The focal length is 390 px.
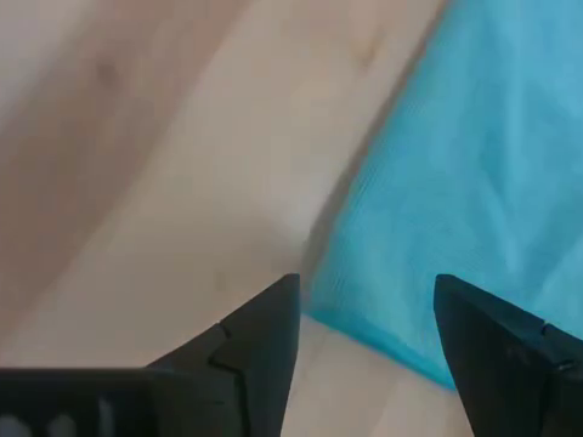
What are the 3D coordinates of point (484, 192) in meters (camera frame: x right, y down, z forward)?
(0.095, -0.013, 0.185)

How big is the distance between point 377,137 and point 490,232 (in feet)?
0.249

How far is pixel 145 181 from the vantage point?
0.142 m

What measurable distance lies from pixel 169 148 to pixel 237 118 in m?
0.027

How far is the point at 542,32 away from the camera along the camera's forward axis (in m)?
0.193

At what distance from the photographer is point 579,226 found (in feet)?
0.675

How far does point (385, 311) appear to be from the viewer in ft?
0.564

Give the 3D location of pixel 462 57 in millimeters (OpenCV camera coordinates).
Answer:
(81, -77, 180)

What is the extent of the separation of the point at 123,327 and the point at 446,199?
0.144m

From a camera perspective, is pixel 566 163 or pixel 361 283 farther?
pixel 566 163

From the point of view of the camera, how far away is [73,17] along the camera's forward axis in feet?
0.442

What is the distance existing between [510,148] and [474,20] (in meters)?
0.065

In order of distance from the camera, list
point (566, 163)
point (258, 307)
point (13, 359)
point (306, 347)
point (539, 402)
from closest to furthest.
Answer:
point (539, 402) < point (258, 307) < point (13, 359) < point (306, 347) < point (566, 163)

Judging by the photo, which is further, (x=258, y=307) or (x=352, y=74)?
(x=352, y=74)

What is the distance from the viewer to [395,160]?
0.172 metres

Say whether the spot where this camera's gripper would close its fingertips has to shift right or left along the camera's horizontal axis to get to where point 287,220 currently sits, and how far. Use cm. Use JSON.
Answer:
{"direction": "left", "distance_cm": 2.3}

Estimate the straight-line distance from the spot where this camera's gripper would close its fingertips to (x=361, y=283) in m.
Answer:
0.061

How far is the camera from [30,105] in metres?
0.132

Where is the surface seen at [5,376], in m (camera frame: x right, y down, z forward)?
(-0.025, 0.014, 0.037)

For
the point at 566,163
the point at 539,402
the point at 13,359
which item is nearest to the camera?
the point at 539,402

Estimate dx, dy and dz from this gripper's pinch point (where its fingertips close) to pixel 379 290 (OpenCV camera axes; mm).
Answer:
(17, 13, 63)

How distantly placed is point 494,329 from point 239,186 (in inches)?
4.16

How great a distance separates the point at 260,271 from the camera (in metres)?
0.156

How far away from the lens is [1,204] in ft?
0.428

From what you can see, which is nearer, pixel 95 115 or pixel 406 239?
pixel 95 115

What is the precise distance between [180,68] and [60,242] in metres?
0.071

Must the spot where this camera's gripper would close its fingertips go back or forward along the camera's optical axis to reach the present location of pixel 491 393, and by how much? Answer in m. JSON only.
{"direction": "back", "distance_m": 0.035}
